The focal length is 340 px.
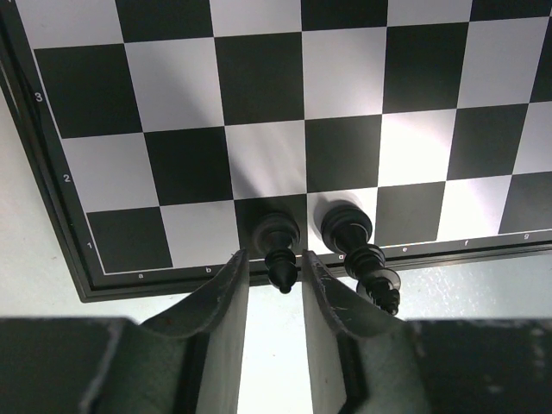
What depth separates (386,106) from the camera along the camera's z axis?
151mm

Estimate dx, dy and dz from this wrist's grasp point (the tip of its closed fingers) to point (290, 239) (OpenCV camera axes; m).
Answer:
(0.007, -0.004, 0.008)

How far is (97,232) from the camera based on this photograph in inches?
6.43

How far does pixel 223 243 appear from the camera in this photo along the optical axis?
0.172 metres

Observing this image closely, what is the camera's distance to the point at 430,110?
0.153m

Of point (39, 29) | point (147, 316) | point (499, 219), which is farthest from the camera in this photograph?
point (147, 316)

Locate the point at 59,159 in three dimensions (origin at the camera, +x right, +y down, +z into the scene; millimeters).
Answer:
(-97, -22, 148)

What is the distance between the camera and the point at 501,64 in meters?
0.148

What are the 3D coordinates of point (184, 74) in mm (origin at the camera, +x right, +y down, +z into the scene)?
(-39, -56, 138)

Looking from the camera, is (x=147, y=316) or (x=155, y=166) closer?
(x=155, y=166)

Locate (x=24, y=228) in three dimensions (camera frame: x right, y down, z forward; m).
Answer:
(-0.138, 0.011, 0.181)

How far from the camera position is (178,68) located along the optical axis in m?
0.137

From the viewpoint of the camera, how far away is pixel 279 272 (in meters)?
0.135

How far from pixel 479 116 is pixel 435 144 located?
0.076 feet

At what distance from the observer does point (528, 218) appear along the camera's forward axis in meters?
0.183

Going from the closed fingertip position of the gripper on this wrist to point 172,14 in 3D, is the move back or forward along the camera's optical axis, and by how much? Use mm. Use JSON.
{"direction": "back", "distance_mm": 20}

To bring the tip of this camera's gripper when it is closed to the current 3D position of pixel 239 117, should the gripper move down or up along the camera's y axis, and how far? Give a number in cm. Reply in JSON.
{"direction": "up", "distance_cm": 5.8}

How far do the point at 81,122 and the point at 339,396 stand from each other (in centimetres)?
14.4

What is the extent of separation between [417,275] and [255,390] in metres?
0.142

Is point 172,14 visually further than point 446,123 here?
No

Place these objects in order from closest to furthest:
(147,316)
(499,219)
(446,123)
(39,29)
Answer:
1. (39,29)
2. (446,123)
3. (499,219)
4. (147,316)

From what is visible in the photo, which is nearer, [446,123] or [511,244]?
[446,123]

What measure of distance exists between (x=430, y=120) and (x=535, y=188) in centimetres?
7.4

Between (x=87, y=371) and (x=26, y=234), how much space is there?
0.191m

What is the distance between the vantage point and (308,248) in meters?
0.177

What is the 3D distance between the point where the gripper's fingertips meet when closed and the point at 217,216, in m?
0.035
